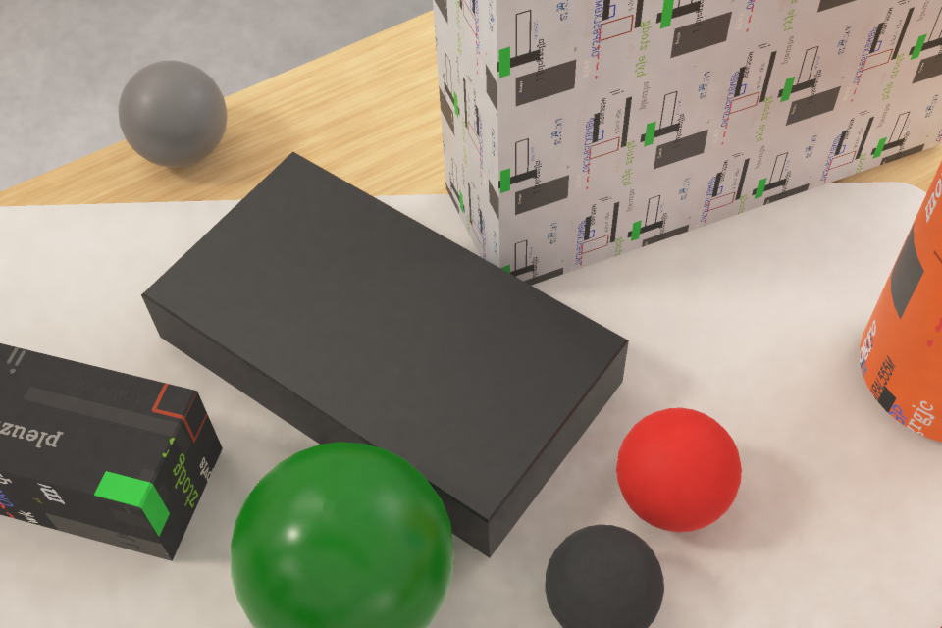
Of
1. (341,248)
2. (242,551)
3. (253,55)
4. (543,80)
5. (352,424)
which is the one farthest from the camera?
(253,55)

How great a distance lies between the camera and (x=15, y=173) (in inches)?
51.19

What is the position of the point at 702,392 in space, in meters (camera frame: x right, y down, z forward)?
(0.082, 0.028, 0.418)

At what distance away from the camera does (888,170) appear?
47.5 cm

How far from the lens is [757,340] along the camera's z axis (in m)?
0.43

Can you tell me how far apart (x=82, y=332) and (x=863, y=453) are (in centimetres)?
28.6

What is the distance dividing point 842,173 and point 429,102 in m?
0.17

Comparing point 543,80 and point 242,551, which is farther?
point 543,80

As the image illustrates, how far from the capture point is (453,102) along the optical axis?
411 mm

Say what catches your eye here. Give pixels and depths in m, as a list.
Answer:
- ball (678, 469): 0.359 m

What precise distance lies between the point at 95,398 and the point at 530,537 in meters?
0.15

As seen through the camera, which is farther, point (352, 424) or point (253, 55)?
point (253, 55)

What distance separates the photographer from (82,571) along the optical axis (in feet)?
1.27

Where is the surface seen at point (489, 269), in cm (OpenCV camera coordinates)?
(0.6, -1.6, 41.5)

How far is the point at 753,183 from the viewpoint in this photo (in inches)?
17.63

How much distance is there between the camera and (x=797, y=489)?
0.40 metres

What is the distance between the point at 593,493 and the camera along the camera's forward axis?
0.40 m

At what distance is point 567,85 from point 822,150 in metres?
0.14
